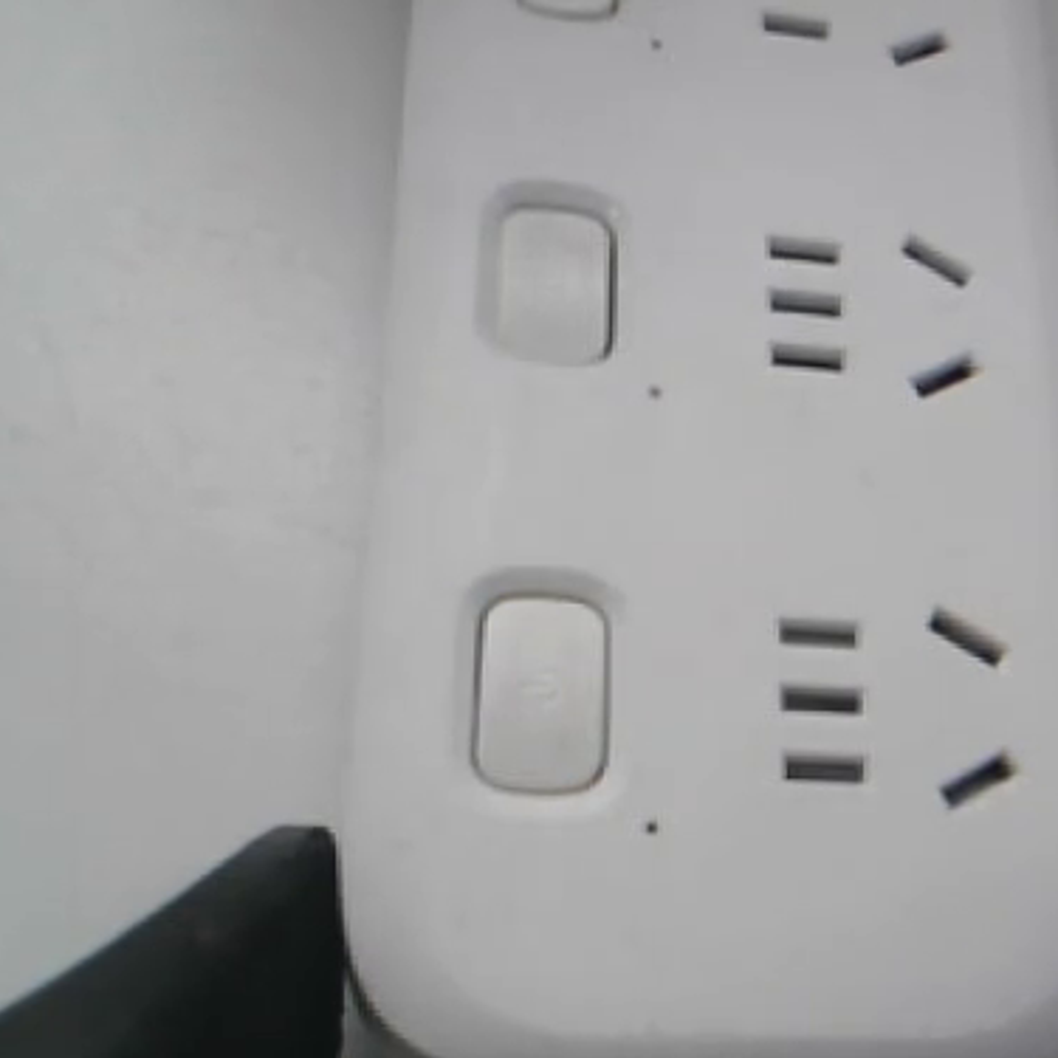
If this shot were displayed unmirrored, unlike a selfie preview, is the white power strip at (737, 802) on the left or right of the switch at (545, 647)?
Right.
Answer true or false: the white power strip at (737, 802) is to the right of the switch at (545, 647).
True.
